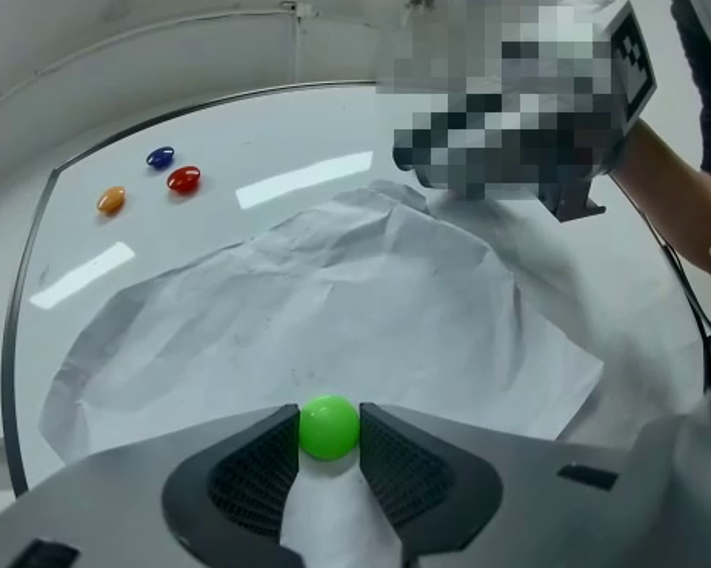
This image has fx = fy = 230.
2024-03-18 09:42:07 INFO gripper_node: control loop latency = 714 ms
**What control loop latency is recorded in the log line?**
714 ms

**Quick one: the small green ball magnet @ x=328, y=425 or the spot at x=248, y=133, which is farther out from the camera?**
the spot at x=248, y=133

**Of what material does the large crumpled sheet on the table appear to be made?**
The large crumpled sheet appears to be made of paper.

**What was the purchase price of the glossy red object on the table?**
The price of the red object cannot be determined from the photo.

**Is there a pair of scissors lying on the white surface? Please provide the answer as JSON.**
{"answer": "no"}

